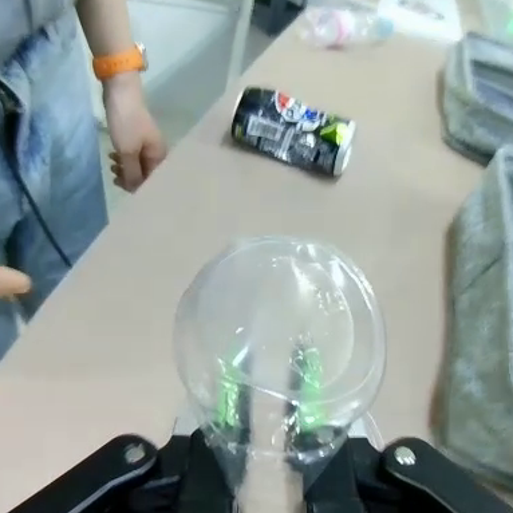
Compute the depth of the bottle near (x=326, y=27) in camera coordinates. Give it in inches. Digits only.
24.8
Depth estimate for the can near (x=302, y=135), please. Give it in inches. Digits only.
16.8
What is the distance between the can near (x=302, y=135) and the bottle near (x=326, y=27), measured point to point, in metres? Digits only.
0.306
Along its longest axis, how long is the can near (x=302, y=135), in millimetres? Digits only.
111
